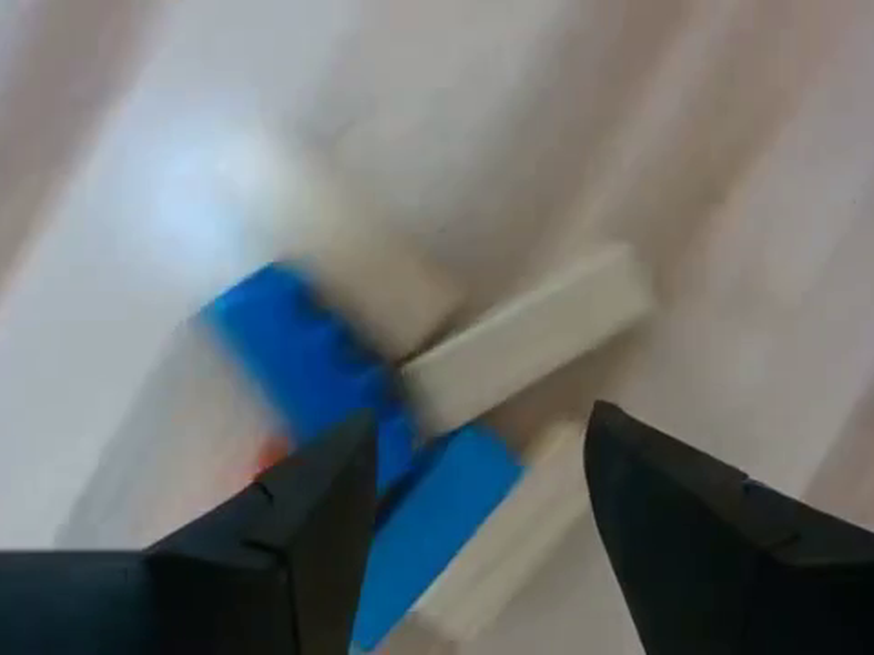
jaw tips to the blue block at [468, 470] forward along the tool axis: 5.7cm
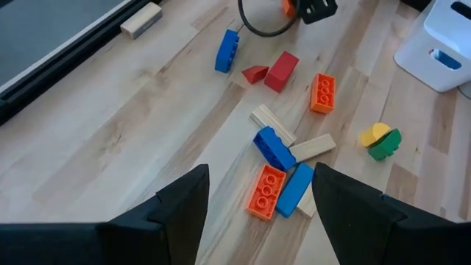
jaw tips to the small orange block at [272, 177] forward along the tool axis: 18.6cm
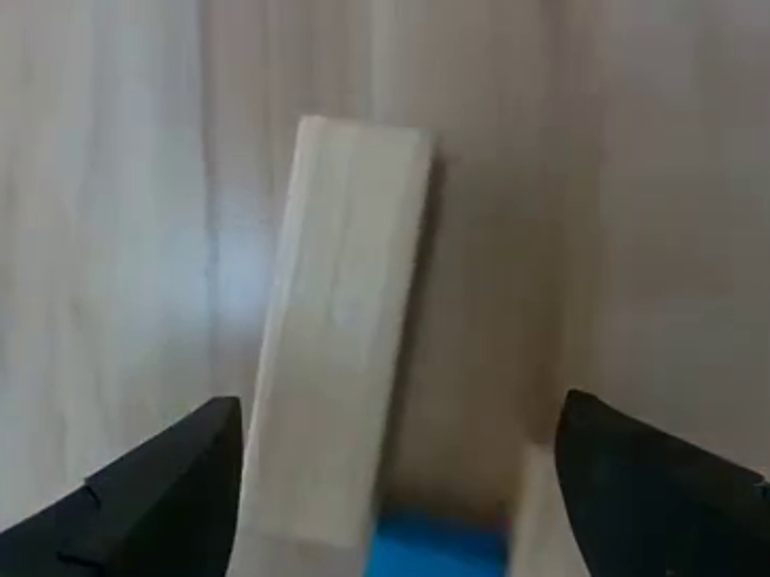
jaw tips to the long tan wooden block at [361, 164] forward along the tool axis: 4.0cm
